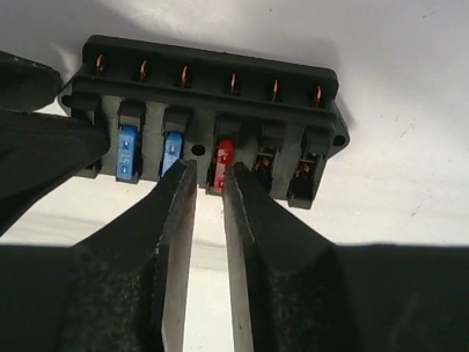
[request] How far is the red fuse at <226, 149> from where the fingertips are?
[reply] 1.2 centimeters
